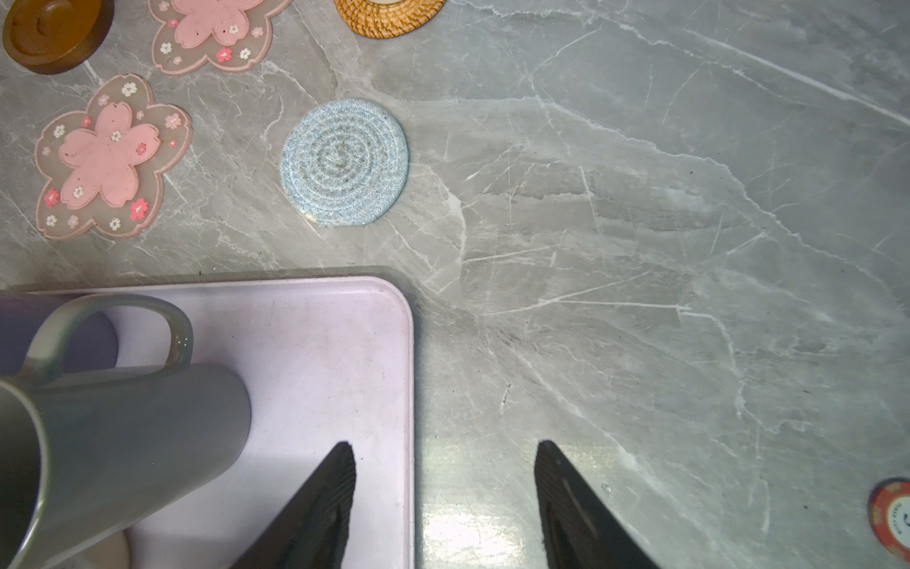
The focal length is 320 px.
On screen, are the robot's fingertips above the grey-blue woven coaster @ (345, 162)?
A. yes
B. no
B.
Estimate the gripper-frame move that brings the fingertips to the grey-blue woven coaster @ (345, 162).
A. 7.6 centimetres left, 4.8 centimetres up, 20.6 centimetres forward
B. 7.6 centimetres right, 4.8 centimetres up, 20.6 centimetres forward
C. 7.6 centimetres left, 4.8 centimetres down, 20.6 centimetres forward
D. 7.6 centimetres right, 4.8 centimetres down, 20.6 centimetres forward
A.
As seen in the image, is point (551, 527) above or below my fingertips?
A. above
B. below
B.
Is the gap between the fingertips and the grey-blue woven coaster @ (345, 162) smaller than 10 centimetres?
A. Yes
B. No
B.
